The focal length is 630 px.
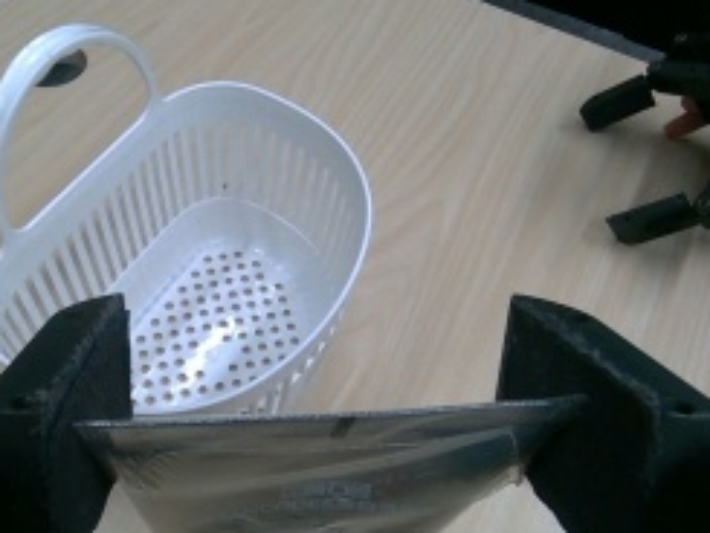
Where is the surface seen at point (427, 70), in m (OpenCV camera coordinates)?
(0.049, -0.140, 0.470)

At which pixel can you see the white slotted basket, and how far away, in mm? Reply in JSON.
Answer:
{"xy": [328, 152], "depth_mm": 275}

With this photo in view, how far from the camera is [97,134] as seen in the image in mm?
388

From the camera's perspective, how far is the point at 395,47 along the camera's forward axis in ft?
1.574

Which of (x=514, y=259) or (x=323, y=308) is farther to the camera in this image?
(x=514, y=259)

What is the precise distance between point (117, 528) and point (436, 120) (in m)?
0.321

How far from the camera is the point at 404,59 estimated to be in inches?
18.65

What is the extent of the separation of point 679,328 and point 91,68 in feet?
1.317

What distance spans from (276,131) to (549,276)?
182 millimetres

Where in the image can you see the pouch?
(299, 514)

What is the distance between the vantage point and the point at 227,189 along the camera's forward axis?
1.065 ft

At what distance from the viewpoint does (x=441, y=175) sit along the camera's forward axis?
1.347ft

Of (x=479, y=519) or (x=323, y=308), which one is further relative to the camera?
(x=323, y=308)

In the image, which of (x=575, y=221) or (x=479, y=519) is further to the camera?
(x=575, y=221)

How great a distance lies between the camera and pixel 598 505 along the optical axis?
8.0 cm

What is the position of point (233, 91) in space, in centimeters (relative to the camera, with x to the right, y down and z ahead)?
(-5.5, -7.8, 27.8)

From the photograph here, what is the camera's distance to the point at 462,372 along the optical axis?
1.084 feet

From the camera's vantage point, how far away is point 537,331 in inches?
3.82

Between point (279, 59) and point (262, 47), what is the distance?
0.057 feet
